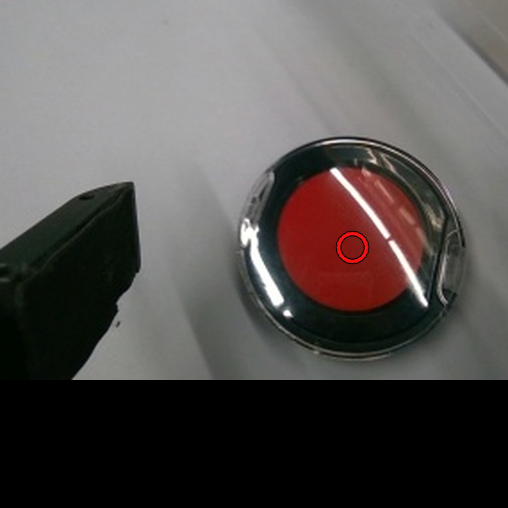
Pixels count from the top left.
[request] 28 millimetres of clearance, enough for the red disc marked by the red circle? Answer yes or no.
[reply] no
